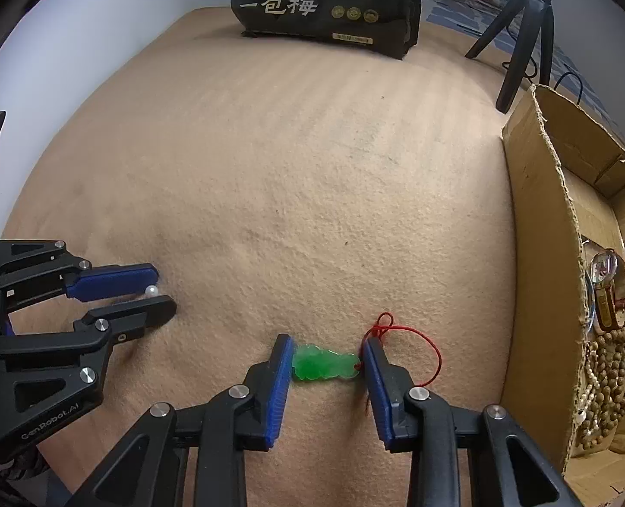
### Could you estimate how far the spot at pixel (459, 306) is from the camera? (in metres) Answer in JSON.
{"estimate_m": 0.120}

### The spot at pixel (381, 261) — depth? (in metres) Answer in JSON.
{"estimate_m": 0.132}

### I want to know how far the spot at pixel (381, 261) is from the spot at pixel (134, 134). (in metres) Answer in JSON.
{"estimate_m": 0.251}

